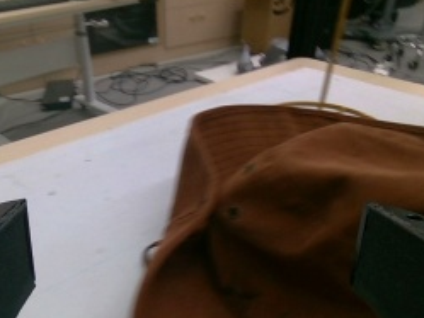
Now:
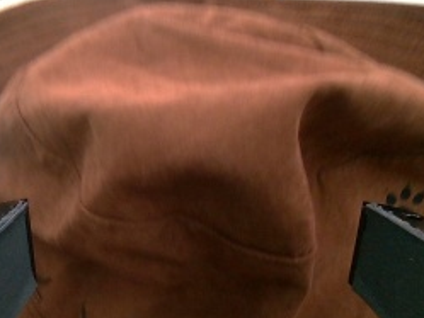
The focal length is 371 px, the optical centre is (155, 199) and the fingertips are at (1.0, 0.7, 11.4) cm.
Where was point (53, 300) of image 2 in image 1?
[262, 310]
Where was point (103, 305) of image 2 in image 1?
out of view
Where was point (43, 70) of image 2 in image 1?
[289, 151]
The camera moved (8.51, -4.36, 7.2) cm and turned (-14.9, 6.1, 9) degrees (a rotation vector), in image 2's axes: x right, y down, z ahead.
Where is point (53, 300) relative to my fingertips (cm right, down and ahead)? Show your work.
Same point in image 1: (262, 310)
Lens distortion: small
Corrected for the turn = (262, 310) rotated by (14.9, -6.1, -9) degrees = (225, 195)
Disparity in x = 225 - 53 = 172 px
Pixels from centre = 225 - 155 = 70 px
Depth = (focal length * move right - pixels from centre * move ahead) / disparity = (371 * 8.51 - 70 * 7.2) / 172 = (3157.21 - 504) / 172 = 2653.21 / 172 = 15.4 cm
Right of the camera = (x - centre x) * depth / focal length = (53 - 155) * 15.4 / 371 = -4.2 cm
Down from the camera = (y - centre y) * depth / focal length = (300 - 199) * 15.4 / 371 = 4.2 cm
From the fingertips = (right, down, depth) - fingertips = (-4.2, 4.2, 15.4) - (1.0, 0.7, 11.4) = (-5.2, 3.5, 4.0) cm
Is that point where the fingertips would close? no
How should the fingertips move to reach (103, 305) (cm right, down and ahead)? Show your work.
Same point in image 1: out of view, so can't triangulate
Depth ≈ 15.2 cm
Right of the camera = (x - centre x) * depth / focal length = (103 - 155) * 15.2 / 371 = -2.1 cm
Down from the camera = (y - centre y) * depth / focal length = (305 - 199) * 15.2 / 371 = 4.3 cm
From the fingertips = (right, down, depth) - fingertips = (-2.1, 4.3, 15.2) - (1.0, 0.7, 11.4) = (-3.1, 3.6, 3.8) cm
Is that point where the fingertips would close? no
